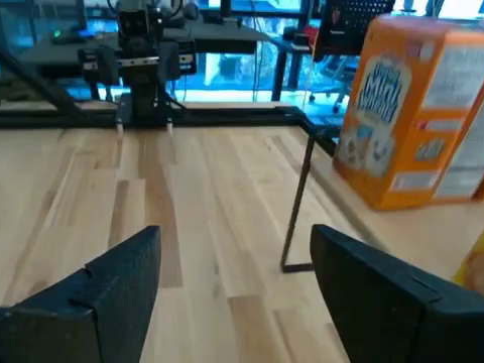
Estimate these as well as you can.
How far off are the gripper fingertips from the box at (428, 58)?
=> The straight-line distance between the gripper tips and the box at (428, 58) is 168 millimeters.
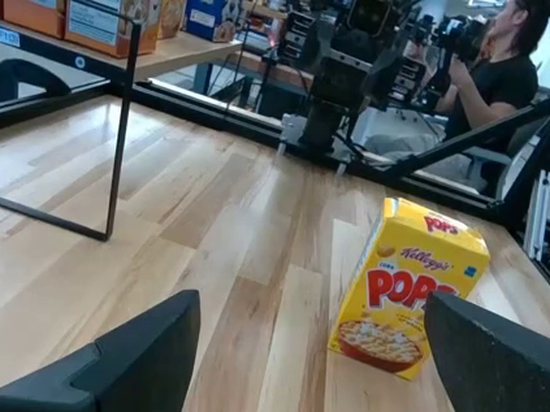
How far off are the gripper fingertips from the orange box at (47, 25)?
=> The straight-line distance between the gripper tips and the orange box at (47, 25) is 315 millimeters.
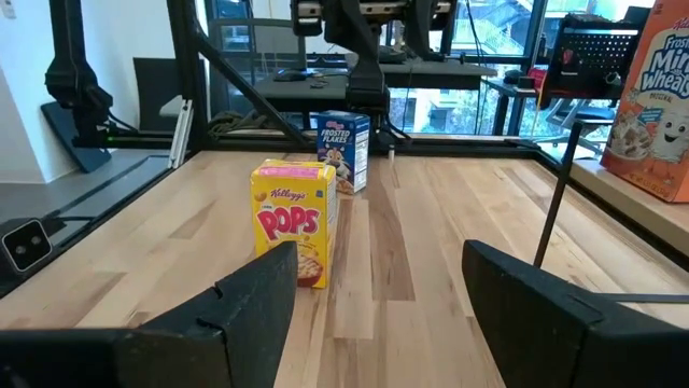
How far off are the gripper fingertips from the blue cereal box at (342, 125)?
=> The straight-line distance between the gripper tips and the blue cereal box at (342, 125) is 448 millimeters.
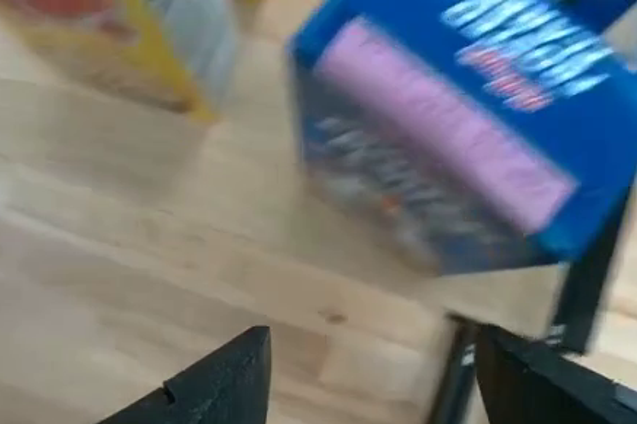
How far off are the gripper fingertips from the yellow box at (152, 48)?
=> The straight-line distance between the gripper tips and the yellow box is 120 millimeters.
